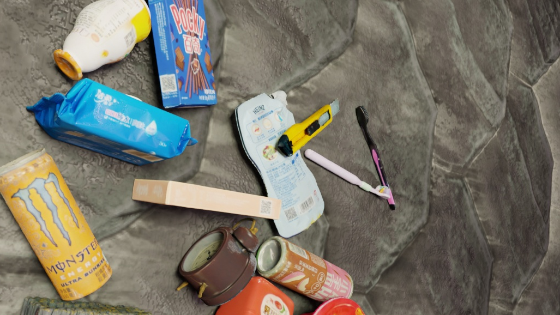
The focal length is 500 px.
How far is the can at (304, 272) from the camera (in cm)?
69.0
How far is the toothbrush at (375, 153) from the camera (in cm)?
81.2
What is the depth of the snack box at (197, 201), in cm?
58.2
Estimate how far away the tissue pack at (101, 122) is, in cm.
51.0
